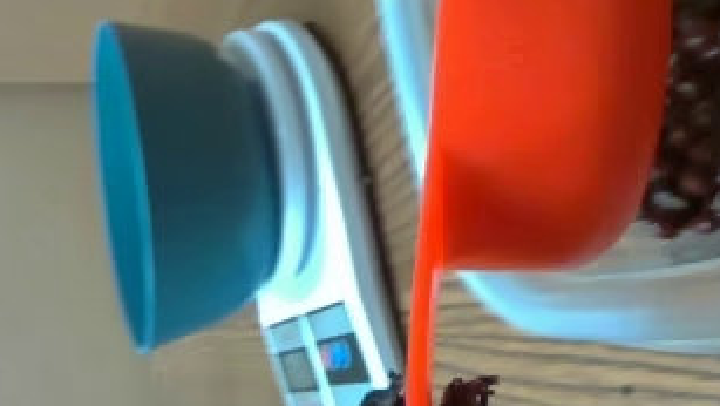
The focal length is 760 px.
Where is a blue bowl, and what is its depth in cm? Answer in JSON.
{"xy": [179, 111], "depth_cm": 32.7}
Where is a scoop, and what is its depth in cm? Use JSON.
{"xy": [554, 1], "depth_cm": 9.2}
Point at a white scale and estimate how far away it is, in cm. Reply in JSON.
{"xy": [320, 301], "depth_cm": 37.6}
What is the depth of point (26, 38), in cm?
89.6
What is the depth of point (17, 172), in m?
1.052
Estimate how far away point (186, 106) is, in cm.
33.1
